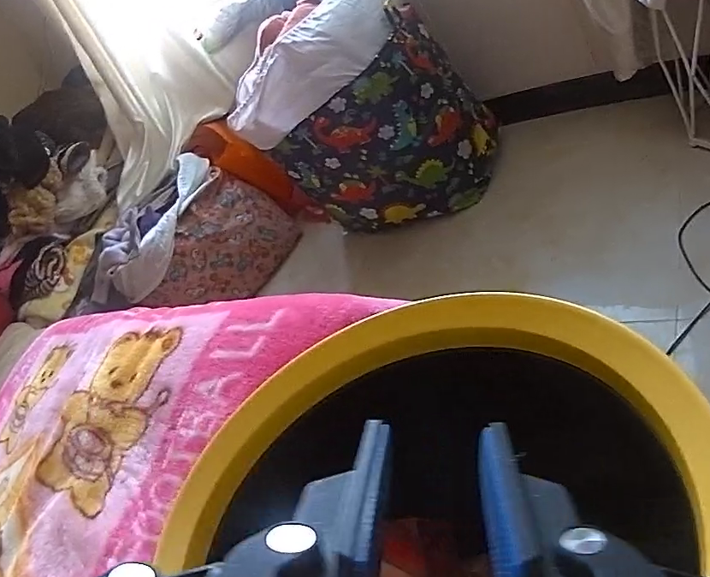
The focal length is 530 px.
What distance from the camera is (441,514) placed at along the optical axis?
0.34m

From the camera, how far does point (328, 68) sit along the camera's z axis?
106.3cm

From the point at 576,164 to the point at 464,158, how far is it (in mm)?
276

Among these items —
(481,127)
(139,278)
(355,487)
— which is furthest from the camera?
(139,278)

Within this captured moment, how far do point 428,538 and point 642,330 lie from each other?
2.038 ft

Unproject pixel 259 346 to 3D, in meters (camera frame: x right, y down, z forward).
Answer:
(-0.074, 0.043, 0.397)

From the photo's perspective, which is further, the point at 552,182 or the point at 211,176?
the point at 211,176

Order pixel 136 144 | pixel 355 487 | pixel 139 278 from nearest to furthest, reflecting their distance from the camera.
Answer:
pixel 355 487
pixel 139 278
pixel 136 144

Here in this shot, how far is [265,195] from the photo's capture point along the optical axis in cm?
173.2

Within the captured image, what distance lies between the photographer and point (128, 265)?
1.43 metres

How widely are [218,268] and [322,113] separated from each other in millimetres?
606

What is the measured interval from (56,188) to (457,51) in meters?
1.42

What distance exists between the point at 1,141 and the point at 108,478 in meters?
1.63

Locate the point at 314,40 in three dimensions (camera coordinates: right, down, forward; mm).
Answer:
(-102, -534, 1049)

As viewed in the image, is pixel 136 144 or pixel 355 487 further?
pixel 136 144

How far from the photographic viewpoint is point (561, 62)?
4.022 feet

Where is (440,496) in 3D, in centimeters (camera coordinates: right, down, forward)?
(5.4, 13.7, 32.4)

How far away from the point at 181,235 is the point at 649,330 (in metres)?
1.23

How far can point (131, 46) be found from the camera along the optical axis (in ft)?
5.25

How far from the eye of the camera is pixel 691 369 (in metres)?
0.66

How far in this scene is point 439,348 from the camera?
26.5 centimetres

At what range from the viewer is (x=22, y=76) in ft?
7.14

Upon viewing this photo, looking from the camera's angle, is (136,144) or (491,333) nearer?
(491,333)
